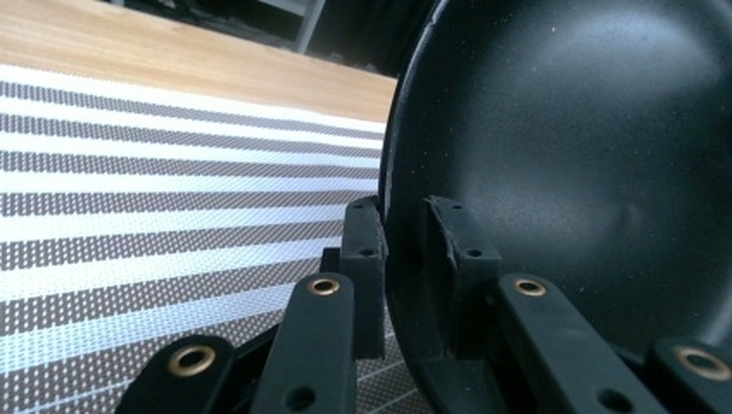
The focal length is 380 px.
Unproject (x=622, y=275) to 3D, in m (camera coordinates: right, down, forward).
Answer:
(0.112, 0.029, 0.162)

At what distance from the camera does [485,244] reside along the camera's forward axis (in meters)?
0.08

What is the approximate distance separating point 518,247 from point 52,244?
0.556 ft

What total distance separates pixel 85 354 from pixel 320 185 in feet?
0.46

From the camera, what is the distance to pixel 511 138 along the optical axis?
144mm

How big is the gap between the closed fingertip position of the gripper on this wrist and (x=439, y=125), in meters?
0.04

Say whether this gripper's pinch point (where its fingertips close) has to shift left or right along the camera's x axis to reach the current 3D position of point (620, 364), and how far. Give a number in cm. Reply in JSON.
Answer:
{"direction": "right", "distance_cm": 2.4}

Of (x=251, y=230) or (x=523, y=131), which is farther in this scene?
(x=251, y=230)

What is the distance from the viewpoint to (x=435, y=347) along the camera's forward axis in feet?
0.32

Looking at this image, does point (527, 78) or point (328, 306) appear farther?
point (527, 78)

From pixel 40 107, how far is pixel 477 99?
187 mm

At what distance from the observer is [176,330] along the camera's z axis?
5.06 inches

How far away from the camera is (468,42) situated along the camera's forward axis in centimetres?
11.9

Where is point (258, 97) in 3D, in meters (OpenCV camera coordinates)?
(-0.075, -0.077, 0.260)

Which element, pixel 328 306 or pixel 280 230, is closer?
pixel 328 306

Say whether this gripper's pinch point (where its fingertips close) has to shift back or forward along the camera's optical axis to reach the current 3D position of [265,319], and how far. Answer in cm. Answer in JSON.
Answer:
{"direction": "forward", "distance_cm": 3.5}

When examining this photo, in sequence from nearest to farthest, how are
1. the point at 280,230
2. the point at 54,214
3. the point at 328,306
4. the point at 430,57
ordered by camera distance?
the point at 328,306 < the point at 430,57 < the point at 54,214 < the point at 280,230

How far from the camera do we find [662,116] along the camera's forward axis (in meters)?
0.16

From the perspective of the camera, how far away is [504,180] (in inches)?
5.76

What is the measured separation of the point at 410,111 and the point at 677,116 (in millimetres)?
133

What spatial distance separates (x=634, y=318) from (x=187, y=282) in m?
0.19

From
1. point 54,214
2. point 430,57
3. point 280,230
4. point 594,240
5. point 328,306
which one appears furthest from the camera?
point 280,230

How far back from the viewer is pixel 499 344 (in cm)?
7.2

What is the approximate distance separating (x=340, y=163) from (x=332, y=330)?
7.84 inches

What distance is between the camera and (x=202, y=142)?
20.1 cm

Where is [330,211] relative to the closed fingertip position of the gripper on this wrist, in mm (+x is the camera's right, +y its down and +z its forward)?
(-31, -5, 100)

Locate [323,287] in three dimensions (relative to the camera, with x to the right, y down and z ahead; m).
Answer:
(-0.008, 0.015, 0.072)
